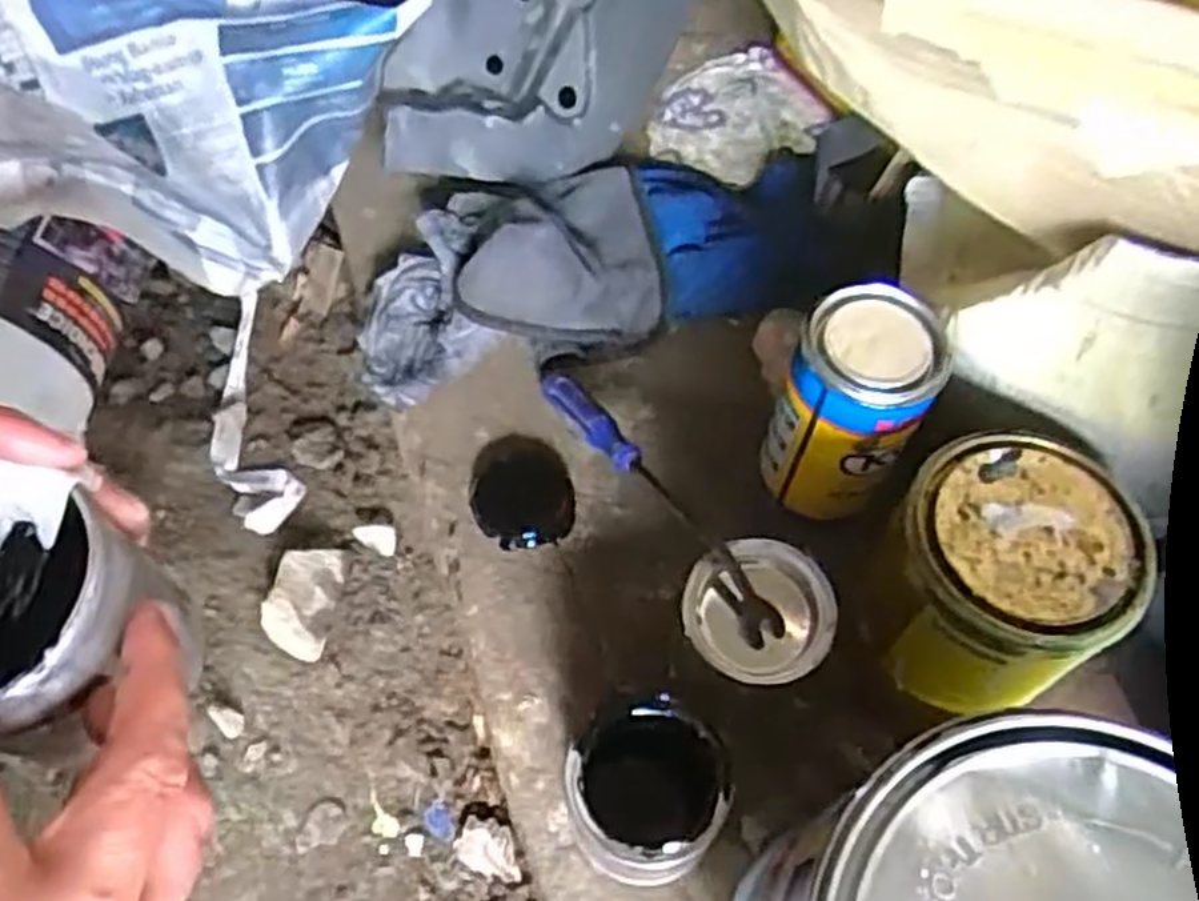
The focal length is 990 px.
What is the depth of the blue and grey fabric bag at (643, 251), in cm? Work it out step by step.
Edge pixels: (459, 270), (832, 251)
Actual size ≈ 24.2 cm
Apparent size = √((832 − 459)² + (270 − 251)²) = 373 px
Depth = focal length × actual size / apparent size = 990 × 24.2 / 373 = 64.2 cm
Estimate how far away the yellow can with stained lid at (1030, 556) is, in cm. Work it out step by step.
Edge pixels: (873, 577), (1158, 575)
Actual size ≈ 13.3 cm
Apparent size = √((1158 − 873)² + (577 − 575)²) = 285 px
Depth = focal length × actual size / apparent size = 990 × 13.3 / 285 = 46.2 cm
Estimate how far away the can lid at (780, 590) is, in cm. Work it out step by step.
Edge pixels: (679, 611), (838, 611)
Actual size ≈ 7.7 cm
Apparent size = 838 − 679 = 159 px
Depth = focal length × actual size / apparent size = 990 × 7.7 / 159 = 47.9 cm
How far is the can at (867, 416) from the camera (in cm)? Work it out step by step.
Edge pixels: (910, 292), (778, 502)
Actual size ≈ 13.2 cm
Apparent size = √((910 − 778)² + (502 − 292)²) = 248 px
Depth = focal length × actual size / apparent size = 990 × 13.2 / 248 = 52.7 cm
